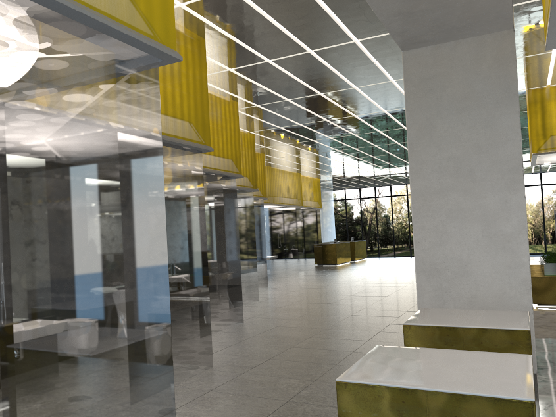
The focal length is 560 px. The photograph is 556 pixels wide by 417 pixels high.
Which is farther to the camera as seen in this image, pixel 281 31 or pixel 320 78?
pixel 320 78

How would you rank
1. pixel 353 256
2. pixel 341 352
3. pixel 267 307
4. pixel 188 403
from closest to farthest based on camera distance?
pixel 188 403 → pixel 341 352 → pixel 267 307 → pixel 353 256

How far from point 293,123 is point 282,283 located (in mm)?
9878

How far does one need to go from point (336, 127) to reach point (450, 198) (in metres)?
10.7

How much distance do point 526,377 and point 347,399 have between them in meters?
1.32

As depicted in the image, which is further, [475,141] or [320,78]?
[320,78]

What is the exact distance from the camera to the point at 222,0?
28.5 feet

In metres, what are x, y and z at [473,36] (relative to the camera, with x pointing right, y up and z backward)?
(3.04, 2.76, -10.21)

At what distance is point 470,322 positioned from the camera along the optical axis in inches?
294

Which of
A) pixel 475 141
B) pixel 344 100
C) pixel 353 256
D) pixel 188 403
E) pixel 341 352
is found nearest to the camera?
pixel 188 403

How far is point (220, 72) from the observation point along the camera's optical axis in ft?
40.9

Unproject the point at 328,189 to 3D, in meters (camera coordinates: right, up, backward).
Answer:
(3.95, 1.60, -49.60)

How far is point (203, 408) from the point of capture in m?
7.53

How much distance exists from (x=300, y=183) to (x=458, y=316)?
2726cm

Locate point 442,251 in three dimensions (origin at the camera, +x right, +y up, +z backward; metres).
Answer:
(2.63, -0.73, -10.29)

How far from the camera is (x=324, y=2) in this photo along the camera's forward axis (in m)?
9.34

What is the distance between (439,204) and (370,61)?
4072 millimetres

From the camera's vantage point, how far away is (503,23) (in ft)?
31.9

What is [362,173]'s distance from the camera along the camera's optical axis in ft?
125

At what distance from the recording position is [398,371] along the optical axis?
16.1 ft

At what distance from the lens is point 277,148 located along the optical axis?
963 inches

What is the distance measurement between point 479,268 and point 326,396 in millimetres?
3537

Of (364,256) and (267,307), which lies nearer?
(267,307)
